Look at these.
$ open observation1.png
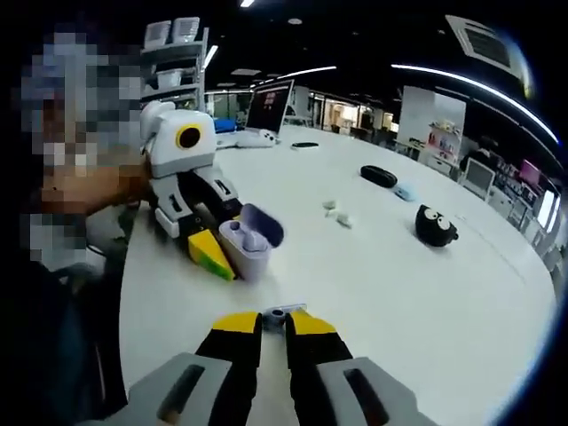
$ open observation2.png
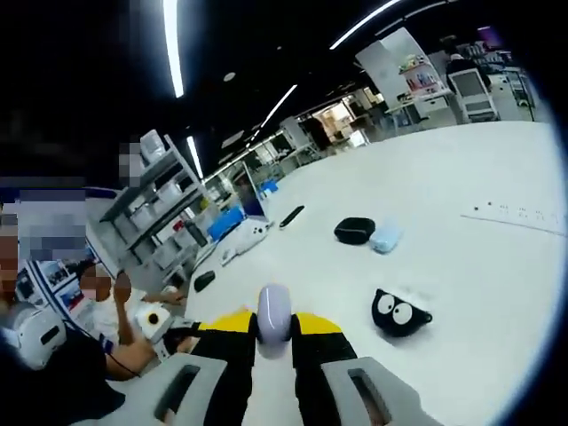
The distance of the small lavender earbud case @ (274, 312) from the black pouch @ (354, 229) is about 272 millimetres.
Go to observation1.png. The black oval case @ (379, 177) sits 355 millimetres from the camera.
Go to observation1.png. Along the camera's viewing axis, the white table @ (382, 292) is 140 millimetres out.
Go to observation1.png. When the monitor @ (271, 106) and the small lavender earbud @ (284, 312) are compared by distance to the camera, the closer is the small lavender earbud.
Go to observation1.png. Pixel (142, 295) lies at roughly 124 millimetres from the camera.
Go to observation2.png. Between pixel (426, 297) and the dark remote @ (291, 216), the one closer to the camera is pixel (426, 297).
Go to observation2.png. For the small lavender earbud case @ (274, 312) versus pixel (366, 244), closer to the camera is the small lavender earbud case @ (274, 312).
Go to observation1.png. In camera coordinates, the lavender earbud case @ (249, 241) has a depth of 130 millimetres.
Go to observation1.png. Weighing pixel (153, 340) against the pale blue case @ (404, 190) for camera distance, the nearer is pixel (153, 340).
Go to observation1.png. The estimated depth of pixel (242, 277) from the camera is 149 millimetres.
